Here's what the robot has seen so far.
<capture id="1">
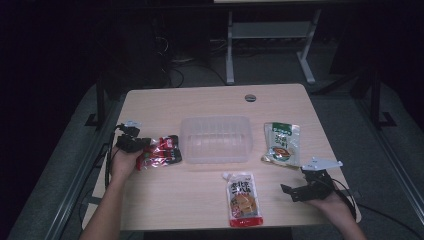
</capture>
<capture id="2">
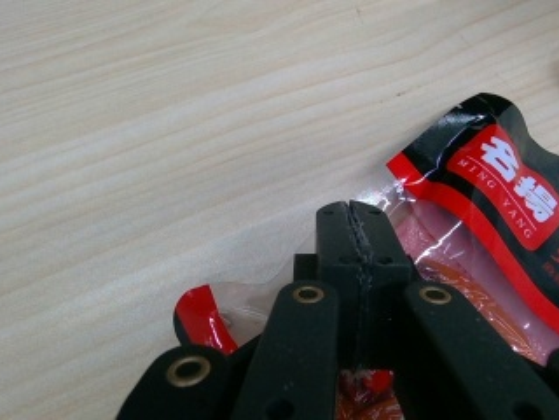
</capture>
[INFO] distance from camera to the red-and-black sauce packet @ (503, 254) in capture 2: 106 millimetres
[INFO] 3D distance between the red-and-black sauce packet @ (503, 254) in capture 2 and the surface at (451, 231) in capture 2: 16 millimetres
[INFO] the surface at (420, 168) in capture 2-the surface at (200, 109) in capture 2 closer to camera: the surface at (420, 168) in capture 2
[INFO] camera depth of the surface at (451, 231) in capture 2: 112 millimetres
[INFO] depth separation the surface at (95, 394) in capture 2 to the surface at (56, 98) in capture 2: 47 millimetres
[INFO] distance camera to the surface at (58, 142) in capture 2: 160 millimetres
